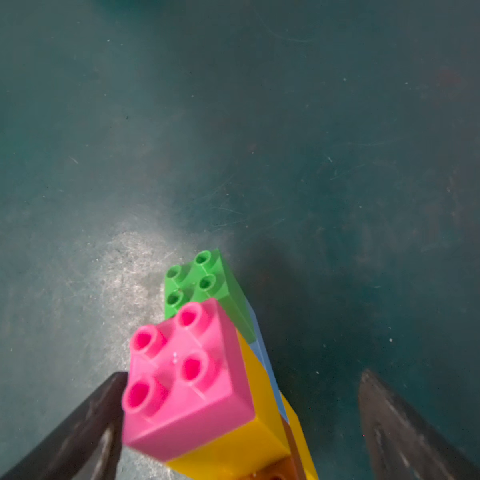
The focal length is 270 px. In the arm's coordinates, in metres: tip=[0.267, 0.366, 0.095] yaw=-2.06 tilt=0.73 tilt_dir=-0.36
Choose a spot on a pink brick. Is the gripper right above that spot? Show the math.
Pink brick: pixel (186, 401)
Going straight down, the gripper lands at: (252, 354)
Gap right in the picture ≈ -0.011 m
Gap up in the picture ≈ 0.003 m
Picture right, in the arm's axes = (cos(yaw), sin(yaw)) = (cos(-2.06), sin(-2.06)) = (-0.470, -0.883)
Picture up, in the arm's axes = (-sin(yaw), cos(yaw)) = (0.883, -0.470)
Move = gap right × picture right + gap up × picture up = -0.011 × (-0.470, -0.883) + 0.003 × (0.883, -0.470) = (0.008, 0.008) m
New position = tip + move = (0.267, 0.366) + (0.008, 0.008) = (0.275, 0.374) m
Distance to move = √(0.008² + 0.008²) = 0.011 m
Lined up (within 0.02 m)? 0.011 < 0.02, so yes
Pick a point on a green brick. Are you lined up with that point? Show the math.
Green brick: pixel (197, 281)
Going straight down, the gripper lands at: (252, 354)
Gap right in the picture ≈ -0.022 m
Gap up in the picture ≈ 0.038 m
Picture right, in the arm's axes = (cos(yaw), sin(yaw)) = (cos(-2.06), sin(-2.06)) = (-0.470, -0.883)
Picture up, in the arm's axes = (-sin(yaw), cos(yaw)) = (0.883, -0.470)
Move = gap right × picture right + gap up × picture up = -0.022 × (-0.470, -0.883) + 0.038 × (0.883, -0.470) = (0.044, 0.002) m
New position = tip + move = (0.267, 0.366) + (0.044, 0.002) = (0.311, 0.368) m
Distance to move = √(0.044² + 0.002²) = 0.044 m
Lined up (within 0.02 m)? 0.044 ≥ 0.02, so no
